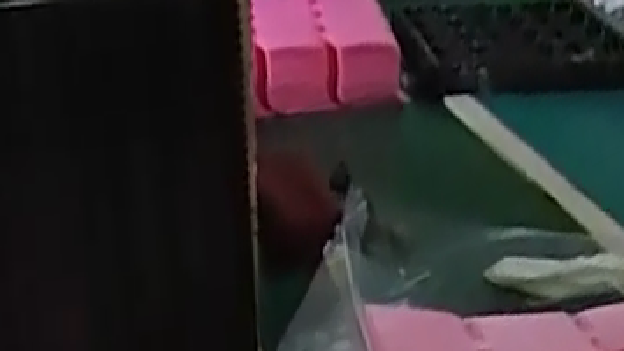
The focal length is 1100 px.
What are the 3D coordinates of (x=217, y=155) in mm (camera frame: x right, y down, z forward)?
(-76, -16, 878)

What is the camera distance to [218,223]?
0.985 m

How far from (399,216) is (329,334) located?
0.410 metres

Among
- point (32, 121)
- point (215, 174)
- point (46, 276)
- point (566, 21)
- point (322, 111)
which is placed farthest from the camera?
point (566, 21)

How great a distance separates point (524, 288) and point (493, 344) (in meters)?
0.125

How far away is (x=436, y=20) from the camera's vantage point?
2551mm

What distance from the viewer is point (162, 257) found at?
40.21 inches

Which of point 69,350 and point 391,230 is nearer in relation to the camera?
point 69,350

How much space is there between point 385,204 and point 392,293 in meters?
0.295

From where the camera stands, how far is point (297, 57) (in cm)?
183.9

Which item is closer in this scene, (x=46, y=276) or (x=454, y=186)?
(x=46, y=276)

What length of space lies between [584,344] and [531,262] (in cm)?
11.2

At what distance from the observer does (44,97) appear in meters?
0.750

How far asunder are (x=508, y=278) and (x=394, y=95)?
76.2cm

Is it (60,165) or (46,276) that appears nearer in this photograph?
(60,165)

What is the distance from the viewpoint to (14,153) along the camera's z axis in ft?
2.775

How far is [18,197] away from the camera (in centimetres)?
91.7

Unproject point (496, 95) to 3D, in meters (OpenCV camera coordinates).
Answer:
(0.302, -0.131, 1.822)

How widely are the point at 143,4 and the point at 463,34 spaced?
6.050 feet

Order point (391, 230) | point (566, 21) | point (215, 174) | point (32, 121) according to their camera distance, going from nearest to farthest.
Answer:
point (32, 121) < point (215, 174) < point (391, 230) < point (566, 21)

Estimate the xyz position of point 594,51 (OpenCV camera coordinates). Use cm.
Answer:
(53.1, -23.3, 210.1)

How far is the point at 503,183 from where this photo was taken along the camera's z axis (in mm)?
1446

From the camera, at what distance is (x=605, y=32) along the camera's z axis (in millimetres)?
2054
